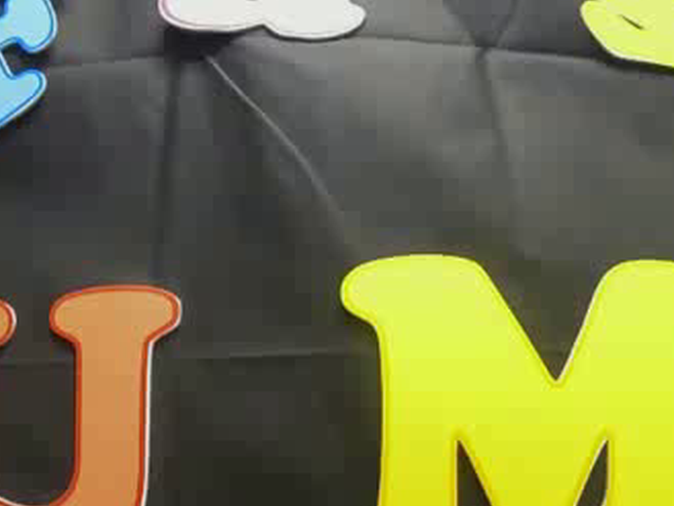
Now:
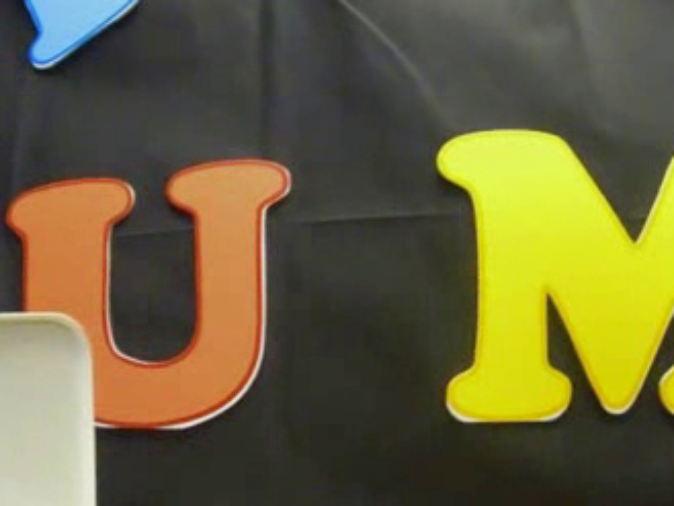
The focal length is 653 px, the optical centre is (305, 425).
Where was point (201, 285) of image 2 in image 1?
[82, 425]
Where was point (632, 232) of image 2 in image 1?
[552, 368]
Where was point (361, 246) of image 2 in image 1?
[256, 386]
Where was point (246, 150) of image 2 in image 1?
[138, 273]
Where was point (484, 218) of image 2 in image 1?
[390, 357]
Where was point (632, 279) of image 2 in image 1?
[552, 420]
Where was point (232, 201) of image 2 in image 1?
[118, 332]
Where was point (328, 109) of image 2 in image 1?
[229, 227]
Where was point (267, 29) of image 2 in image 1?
[170, 134]
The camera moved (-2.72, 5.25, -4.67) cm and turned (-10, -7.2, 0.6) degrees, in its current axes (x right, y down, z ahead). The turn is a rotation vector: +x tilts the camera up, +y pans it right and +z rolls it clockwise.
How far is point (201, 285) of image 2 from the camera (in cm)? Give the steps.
In image 1: (82, 425)
Lens distortion: too large to triangulate
Depth by eye ≈ 61.2 cm
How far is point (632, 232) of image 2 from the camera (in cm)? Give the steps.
In image 1: (552, 368)
Lens distortion: too large to triangulate
Depth by eye ≈ 51.8 cm
